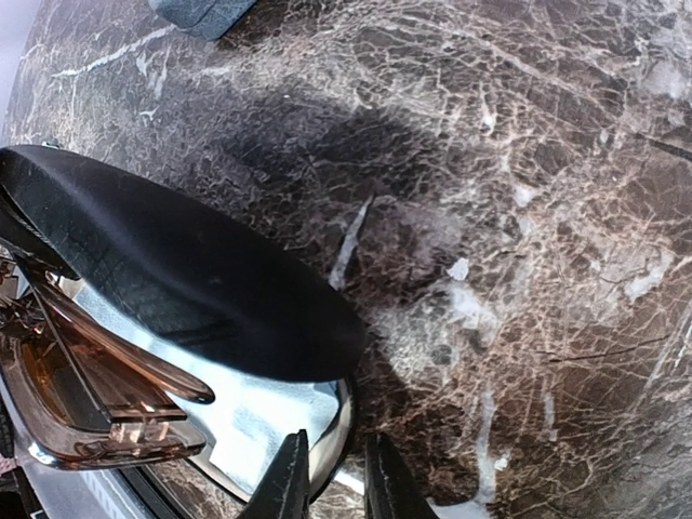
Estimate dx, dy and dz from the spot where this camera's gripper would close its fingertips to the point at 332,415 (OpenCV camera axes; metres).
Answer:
(-0.001, -0.005, 0.013)

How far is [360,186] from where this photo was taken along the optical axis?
0.102m

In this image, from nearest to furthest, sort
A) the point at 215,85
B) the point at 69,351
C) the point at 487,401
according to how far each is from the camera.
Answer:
the point at 69,351 < the point at 487,401 < the point at 215,85

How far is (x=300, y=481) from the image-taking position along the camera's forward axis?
7.7 cm

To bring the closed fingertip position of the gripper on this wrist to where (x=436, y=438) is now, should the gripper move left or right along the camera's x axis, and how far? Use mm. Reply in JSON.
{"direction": "right", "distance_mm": 28}

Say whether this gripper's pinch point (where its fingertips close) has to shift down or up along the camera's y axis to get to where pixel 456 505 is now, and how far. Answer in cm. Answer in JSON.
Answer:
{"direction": "down", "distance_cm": 2.1}

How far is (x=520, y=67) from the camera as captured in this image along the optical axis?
78 millimetres

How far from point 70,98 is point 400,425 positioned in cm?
30.1

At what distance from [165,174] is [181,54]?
0.189 feet

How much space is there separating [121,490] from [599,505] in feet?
0.896

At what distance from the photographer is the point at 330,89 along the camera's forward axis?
10.5cm

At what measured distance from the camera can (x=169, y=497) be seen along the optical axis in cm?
16.5

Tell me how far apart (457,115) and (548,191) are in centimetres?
3.0

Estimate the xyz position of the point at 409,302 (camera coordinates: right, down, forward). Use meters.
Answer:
(0.019, 0.011, 0.096)

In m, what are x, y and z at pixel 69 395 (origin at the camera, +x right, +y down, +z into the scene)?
(-0.063, 0.032, 0.068)

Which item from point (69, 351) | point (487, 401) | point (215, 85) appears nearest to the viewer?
point (69, 351)

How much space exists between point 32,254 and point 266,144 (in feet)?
0.289

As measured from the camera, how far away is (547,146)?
7.7 cm

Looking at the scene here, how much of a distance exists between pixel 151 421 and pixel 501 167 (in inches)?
3.79

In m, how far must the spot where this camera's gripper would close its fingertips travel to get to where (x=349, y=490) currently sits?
0.029

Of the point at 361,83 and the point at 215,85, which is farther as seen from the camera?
the point at 215,85

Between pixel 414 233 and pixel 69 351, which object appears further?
pixel 414 233

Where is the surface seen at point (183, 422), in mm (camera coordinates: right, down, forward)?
(-32, 33, 67)

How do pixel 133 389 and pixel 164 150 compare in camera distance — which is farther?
pixel 164 150

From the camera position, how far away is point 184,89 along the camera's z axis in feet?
0.460

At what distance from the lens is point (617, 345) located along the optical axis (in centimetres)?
7.0

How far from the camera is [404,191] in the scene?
0.096m
